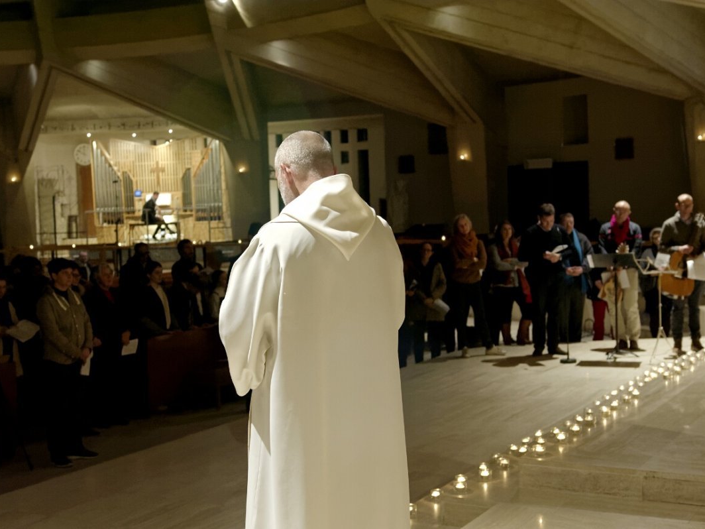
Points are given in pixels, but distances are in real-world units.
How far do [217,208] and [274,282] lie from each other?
58.2 feet

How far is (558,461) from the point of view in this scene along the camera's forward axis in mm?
4874

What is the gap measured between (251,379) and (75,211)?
64.4 feet

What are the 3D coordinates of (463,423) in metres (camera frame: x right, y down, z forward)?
(0.81, 1.17, 6.52)

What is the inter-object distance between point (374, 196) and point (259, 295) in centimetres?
1622

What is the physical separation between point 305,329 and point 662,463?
289 centimetres

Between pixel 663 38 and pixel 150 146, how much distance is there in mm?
12898

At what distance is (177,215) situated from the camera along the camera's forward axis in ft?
64.4

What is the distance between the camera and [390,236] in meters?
2.83

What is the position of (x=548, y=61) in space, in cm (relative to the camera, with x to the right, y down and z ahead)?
(272, -282, 1238)

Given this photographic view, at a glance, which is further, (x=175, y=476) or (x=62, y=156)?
(x=62, y=156)

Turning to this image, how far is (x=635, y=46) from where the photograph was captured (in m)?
11.3

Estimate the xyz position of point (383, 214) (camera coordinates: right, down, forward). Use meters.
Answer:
(0.64, -1.05, 18.56)

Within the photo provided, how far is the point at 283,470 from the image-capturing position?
2587 mm

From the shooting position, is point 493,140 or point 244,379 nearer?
point 244,379

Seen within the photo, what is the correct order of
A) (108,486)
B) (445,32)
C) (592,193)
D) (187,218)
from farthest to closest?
(187,218) > (592,193) > (445,32) > (108,486)

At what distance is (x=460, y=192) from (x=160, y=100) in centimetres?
587

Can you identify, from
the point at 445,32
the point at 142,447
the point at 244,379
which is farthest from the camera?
the point at 445,32

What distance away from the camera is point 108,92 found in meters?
15.8

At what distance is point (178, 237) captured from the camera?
1747 centimetres

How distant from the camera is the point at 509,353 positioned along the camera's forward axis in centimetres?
949

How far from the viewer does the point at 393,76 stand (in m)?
15.4
